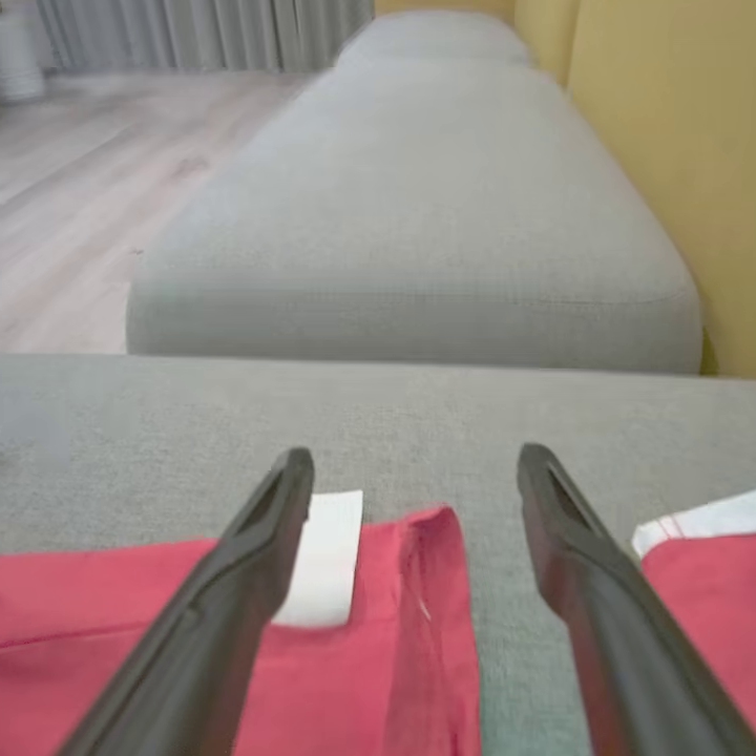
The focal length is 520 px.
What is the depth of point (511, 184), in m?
0.559
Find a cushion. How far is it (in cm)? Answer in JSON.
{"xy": [426, 229], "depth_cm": 48.5}
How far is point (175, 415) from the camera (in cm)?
27.1
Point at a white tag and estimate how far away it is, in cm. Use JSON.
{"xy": [318, 596], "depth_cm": 17.0}
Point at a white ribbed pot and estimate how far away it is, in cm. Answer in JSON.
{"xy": [1, 27], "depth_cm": 227.7}
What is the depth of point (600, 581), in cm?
7.4
